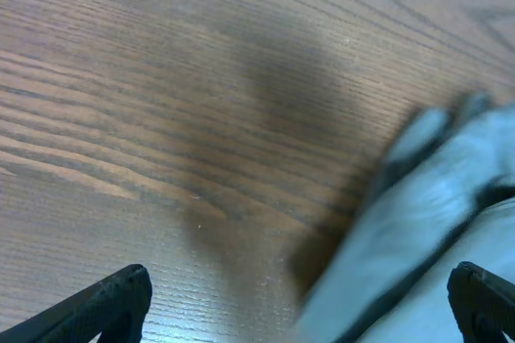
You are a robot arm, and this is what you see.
The grey cloth at pixel column 451, row 168: nearer than 30cm to the end effector's fingertips?
=> Yes
